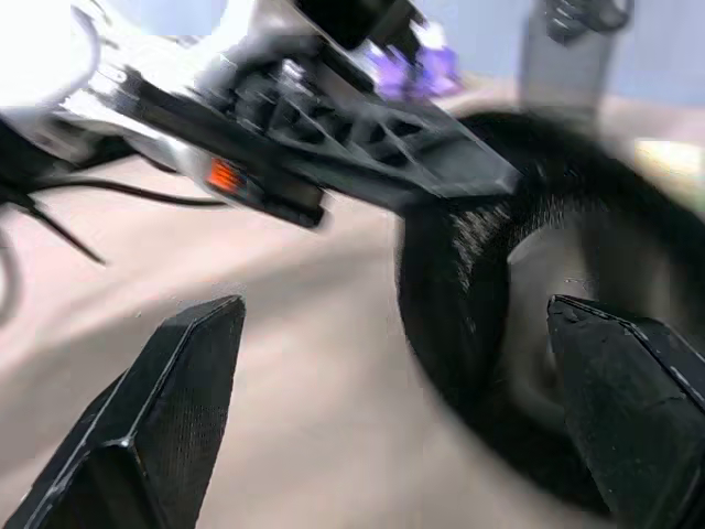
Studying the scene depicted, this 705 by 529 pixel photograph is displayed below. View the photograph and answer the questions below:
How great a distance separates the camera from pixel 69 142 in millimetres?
201

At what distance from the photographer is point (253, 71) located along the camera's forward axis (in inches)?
5.57

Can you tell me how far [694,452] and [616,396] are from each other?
0.01m

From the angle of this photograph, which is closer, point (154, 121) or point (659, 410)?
point (659, 410)

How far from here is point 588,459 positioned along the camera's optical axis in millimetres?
77

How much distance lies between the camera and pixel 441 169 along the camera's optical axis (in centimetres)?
9.7

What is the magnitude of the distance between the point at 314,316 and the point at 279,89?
0.536 feet

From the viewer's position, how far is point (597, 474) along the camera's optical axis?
74 mm

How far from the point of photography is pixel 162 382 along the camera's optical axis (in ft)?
0.21

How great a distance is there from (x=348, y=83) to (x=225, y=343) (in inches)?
3.98

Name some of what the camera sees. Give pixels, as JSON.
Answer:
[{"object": "pouch", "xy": [463, 254]}]

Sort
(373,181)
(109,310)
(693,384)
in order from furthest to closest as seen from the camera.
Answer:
(109,310) > (373,181) > (693,384)

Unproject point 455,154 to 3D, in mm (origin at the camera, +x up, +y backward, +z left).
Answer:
(25, -96, -24)

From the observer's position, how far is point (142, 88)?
0.11 metres

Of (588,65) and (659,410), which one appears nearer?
(659,410)

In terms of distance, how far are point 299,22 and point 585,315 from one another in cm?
13.0

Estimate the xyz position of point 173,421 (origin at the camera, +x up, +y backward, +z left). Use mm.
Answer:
(-23, -64, 26)

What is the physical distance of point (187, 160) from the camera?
15.1 centimetres
